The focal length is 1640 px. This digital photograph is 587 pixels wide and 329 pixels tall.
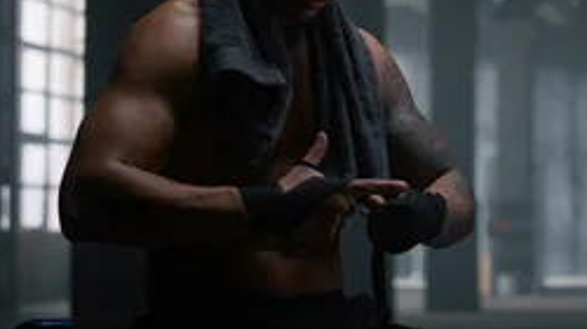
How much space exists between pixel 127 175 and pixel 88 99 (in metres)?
5.76

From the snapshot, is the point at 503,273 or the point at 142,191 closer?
the point at 142,191

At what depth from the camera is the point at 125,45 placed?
8.40 ft

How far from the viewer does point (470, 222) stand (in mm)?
2739

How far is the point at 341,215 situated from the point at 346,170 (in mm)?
140

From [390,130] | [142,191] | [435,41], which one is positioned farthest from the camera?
[435,41]

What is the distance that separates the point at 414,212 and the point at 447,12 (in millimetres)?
12421

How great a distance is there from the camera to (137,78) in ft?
8.26

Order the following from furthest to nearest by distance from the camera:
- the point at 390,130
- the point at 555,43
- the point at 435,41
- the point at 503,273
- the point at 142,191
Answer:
the point at 555,43
the point at 503,273
the point at 435,41
the point at 390,130
the point at 142,191

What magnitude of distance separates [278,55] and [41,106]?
1518 centimetres

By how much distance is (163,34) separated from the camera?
2569mm

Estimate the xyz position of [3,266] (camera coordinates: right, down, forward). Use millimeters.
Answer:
(-2860, 1010, 16539)

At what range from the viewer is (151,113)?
2.48 meters

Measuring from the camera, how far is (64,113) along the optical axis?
18.1 metres

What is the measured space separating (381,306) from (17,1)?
1453 cm

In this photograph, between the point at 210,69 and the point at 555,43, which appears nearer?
the point at 210,69

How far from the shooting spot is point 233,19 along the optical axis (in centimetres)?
255

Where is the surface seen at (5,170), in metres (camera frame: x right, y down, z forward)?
(-2.85, 0.06, 16.62)

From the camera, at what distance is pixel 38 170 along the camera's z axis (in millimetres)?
17497

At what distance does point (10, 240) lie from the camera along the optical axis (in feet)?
54.5

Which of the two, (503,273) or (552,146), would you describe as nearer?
(503,273)

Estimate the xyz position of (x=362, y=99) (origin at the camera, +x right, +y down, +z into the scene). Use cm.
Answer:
(11, -11, 271)

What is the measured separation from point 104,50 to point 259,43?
18.6ft
